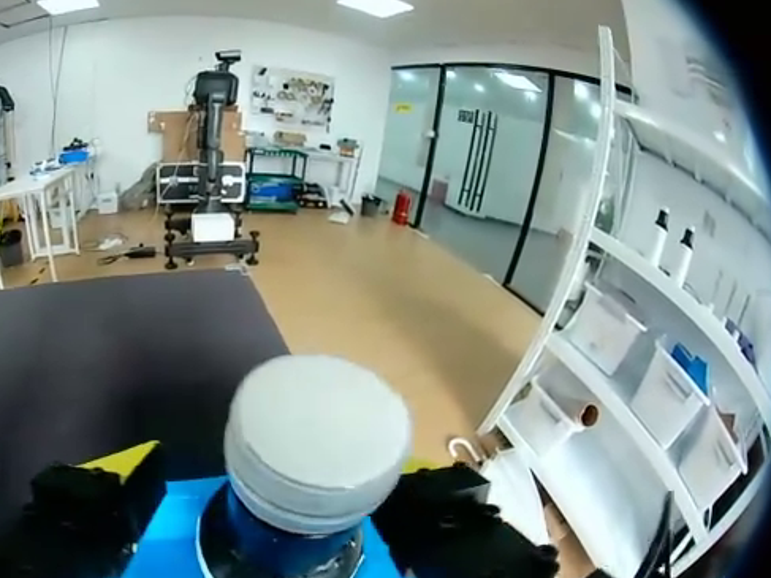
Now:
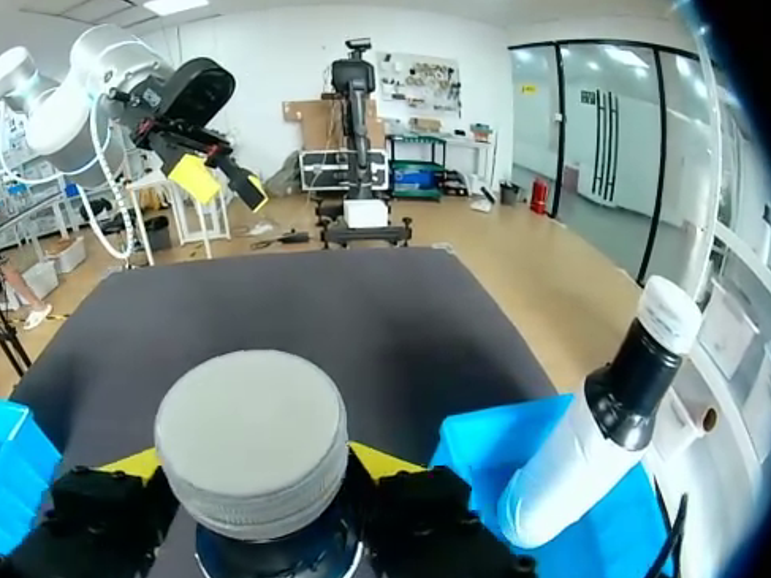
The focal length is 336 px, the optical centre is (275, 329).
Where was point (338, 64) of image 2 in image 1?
[203, 75]
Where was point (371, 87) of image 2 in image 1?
[231, 100]
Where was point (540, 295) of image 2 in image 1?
[393, 304]
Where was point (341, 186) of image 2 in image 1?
[191, 199]
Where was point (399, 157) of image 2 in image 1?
[258, 170]
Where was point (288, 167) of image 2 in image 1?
[146, 178]
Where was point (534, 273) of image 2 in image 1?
[388, 282]
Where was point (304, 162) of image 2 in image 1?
[161, 174]
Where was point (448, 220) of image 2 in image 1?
[303, 232]
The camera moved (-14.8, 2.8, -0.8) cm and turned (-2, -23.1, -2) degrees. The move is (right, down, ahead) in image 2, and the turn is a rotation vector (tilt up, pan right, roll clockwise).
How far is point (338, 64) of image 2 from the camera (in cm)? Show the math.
Same point in image 1: (203, 75)
Lens distortion: too large to triangulate
Depth by eye ≈ 174.1 cm
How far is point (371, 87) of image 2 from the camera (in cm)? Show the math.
Same point in image 1: (231, 100)
Lens distortion: too large to triangulate
Depth by eye ≈ 176.6 cm
